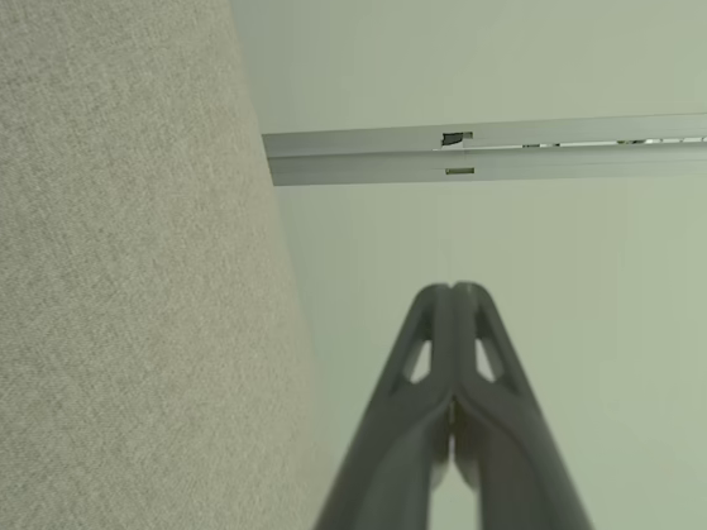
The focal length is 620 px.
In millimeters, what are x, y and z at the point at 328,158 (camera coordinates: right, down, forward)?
(-28, -130, 754)

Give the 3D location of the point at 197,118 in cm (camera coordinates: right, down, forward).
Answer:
(-7.6, -7.4, 31.9)

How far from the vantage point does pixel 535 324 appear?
2.645 feet

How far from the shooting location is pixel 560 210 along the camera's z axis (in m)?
0.717

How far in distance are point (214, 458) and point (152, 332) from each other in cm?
8.7

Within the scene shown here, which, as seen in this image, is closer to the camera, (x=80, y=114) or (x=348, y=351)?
(x=80, y=114)

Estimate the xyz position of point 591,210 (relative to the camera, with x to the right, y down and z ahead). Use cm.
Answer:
(28.6, -6.7, 70.8)

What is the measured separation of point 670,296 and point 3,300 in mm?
745

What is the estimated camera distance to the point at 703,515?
36.22 inches

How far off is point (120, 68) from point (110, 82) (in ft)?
0.034

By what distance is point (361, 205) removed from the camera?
77.8 cm

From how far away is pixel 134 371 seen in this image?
258 millimetres

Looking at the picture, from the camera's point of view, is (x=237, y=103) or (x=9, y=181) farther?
(x=237, y=103)

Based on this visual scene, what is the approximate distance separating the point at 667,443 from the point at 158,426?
0.829 m

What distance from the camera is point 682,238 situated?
698mm

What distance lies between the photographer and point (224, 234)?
0.341 m

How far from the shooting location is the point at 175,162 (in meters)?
0.294

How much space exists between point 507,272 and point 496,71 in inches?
10.12

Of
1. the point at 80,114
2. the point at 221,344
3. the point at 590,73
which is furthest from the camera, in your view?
the point at 590,73

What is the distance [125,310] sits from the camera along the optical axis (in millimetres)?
254

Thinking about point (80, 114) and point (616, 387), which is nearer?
point (80, 114)

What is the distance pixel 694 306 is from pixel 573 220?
0.203m

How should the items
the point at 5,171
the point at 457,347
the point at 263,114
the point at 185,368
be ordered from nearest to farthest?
the point at 457,347, the point at 5,171, the point at 185,368, the point at 263,114
